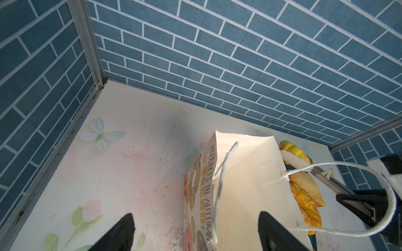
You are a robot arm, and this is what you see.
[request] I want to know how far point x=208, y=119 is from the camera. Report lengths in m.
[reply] 0.607 m, roughly.
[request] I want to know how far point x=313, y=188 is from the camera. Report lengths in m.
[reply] 0.521 m, roughly.
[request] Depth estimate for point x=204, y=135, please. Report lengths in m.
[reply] Estimated at 0.561 m.
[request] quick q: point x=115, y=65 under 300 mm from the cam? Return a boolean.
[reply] false
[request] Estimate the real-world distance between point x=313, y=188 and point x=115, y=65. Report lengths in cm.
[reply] I'd say 84.7 cm.
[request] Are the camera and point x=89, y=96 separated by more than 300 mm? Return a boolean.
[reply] true
